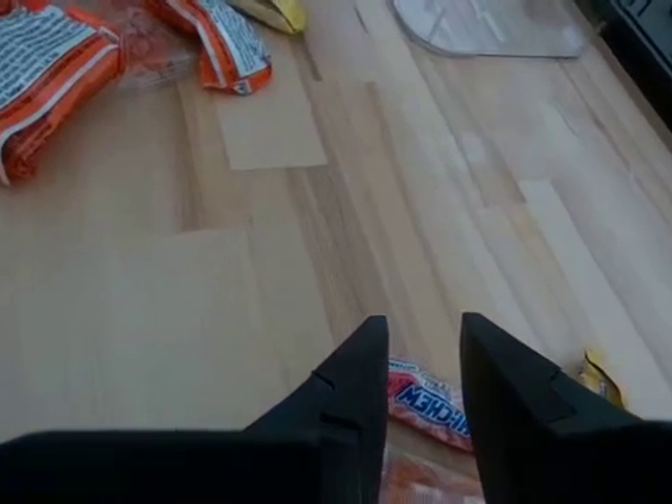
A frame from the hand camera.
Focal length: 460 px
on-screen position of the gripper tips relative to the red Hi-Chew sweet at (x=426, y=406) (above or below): above
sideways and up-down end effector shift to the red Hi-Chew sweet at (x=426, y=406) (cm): 0.8 to the right, then 4.4 down
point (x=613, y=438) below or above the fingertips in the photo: below
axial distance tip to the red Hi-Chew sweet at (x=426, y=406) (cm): 2.7
